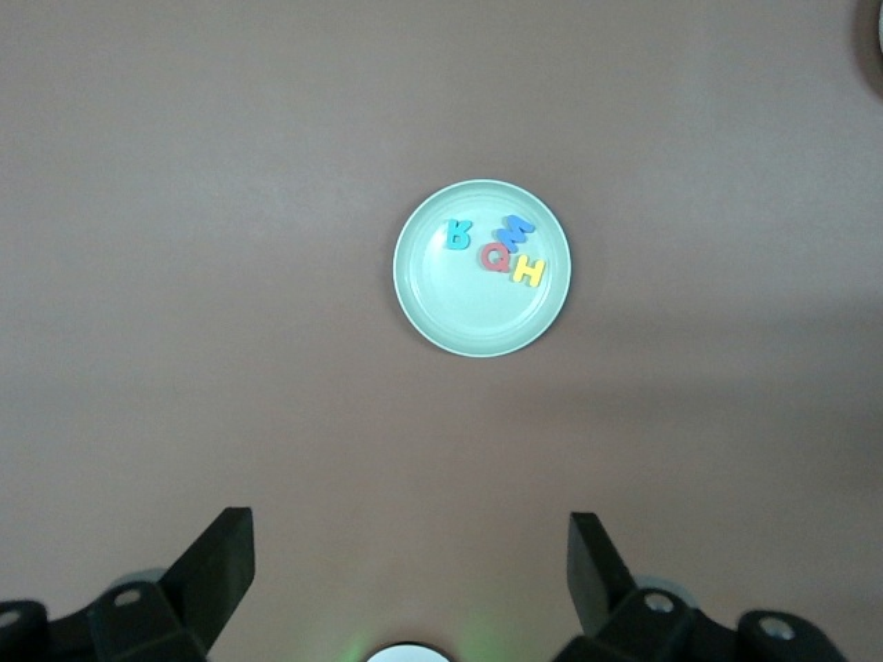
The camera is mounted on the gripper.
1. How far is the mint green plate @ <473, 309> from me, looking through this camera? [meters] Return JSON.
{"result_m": 0.631}
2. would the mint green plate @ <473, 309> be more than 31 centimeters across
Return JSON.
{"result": false}
